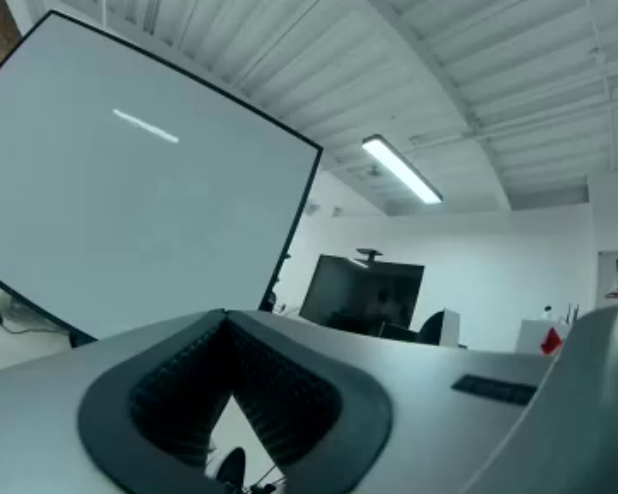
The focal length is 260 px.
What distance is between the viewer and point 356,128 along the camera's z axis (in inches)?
103.61

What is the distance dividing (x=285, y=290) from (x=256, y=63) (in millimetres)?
4045

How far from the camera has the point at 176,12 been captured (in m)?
1.413

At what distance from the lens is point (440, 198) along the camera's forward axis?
2751mm

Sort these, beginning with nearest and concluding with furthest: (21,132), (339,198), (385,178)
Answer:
(21,132) < (385,178) < (339,198)

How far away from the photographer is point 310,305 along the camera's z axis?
2.821 meters

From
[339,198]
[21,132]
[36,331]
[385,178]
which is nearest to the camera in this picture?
[21,132]

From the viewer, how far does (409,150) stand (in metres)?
2.683

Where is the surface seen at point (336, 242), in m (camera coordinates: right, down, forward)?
(0.489, -0.070, 4.810)

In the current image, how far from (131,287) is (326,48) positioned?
6.839 feet

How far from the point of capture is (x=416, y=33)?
1384 mm

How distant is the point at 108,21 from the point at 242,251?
2.851 meters

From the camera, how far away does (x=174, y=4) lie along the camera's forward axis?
132.8cm

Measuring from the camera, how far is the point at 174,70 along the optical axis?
0.649m

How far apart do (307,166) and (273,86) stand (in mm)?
1885

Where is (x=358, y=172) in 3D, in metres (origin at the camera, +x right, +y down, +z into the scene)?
(0.713, -0.993, 3.560)

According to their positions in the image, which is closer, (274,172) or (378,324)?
(274,172)

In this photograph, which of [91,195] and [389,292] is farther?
[389,292]

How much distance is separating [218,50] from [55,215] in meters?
2.232

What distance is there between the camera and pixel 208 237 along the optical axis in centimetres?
75.8

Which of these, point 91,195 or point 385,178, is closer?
point 91,195

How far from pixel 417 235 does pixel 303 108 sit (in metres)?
2.478

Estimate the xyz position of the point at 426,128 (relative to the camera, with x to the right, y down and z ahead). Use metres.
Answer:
(1.183, -1.050, 2.316)
